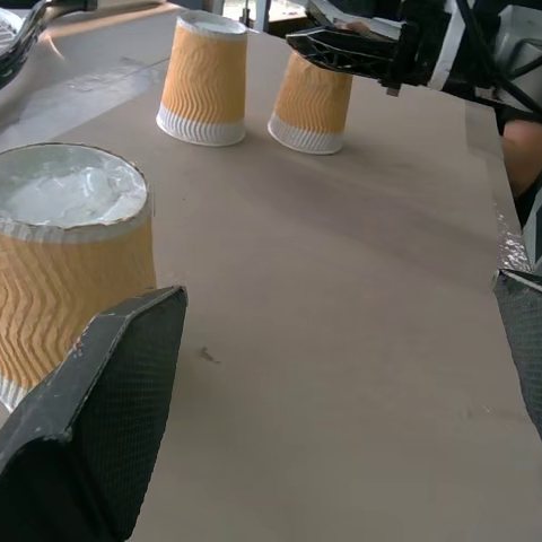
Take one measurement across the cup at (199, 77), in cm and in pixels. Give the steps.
Physical size ~ 5.7 cm
Edge pixels: (168, 71), (244, 87)
Size in the image = sqrt((244 - 168)**2 + (87 - 71)**2) = 78 px
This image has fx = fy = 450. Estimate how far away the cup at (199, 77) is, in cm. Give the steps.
Distance = focal length * physical size / size in the image = 450 * 5.7 / 78 = 32.9 cm
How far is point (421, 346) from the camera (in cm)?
23.9
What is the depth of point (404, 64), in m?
0.291
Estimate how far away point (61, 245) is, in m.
0.127
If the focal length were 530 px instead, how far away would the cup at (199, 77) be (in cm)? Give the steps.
Distance = focal length * physical size / size in the image = 530 * 5.7 / 78 = 38.7 cm
